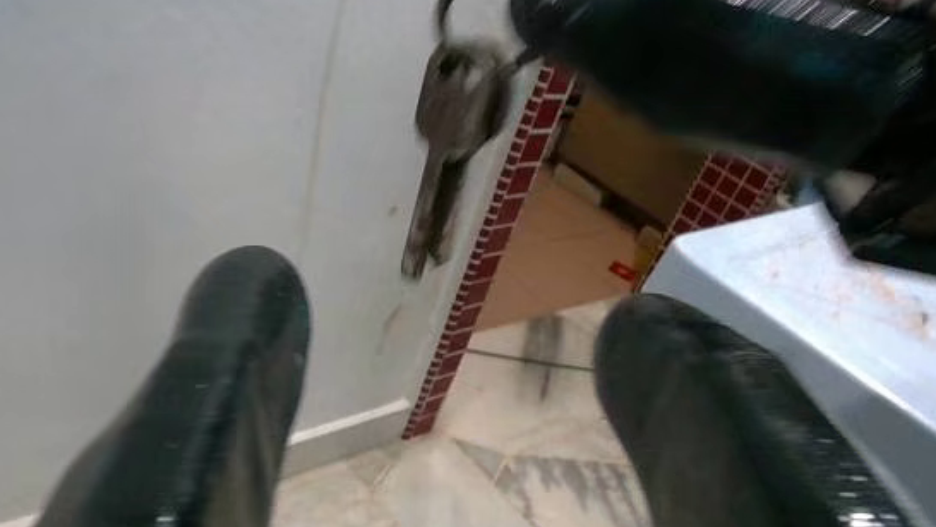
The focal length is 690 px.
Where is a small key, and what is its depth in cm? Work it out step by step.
Location: (463, 91)
Edge pixels: (431, 257), (474, 41)
Apparent size = sqrt((474 - 431)^2 + (257 - 41)^2) = 220 px
Real size: about 4.5 cm
Depth = focal length * real size / apparent size = 690 * 4.5 / 220 = 14.1 cm
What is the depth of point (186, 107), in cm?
64.0
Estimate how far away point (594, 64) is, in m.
0.12
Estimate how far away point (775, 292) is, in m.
0.41
